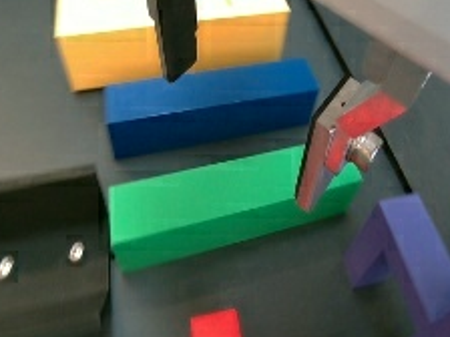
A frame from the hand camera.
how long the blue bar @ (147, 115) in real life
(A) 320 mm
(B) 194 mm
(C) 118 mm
B
